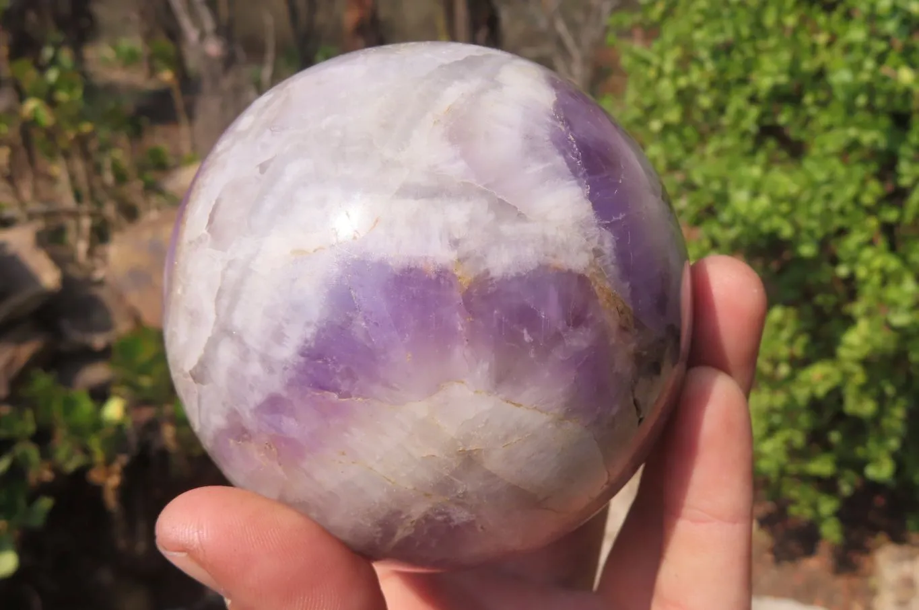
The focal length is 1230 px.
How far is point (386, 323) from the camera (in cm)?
19.2
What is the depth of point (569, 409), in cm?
19.6
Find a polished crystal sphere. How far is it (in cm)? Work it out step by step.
Position in the image: (430, 303)
Edge pixels: (217, 145), (639, 461)
Span in the image = √((639 − 217)² + (461 − 145)²) = 527 px
Real span ≈ 8.5 cm
Depth = focal length × real span ÷ span in the image = 1230 × 8.5 ÷ 527 = 19.8 cm
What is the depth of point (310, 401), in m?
0.195
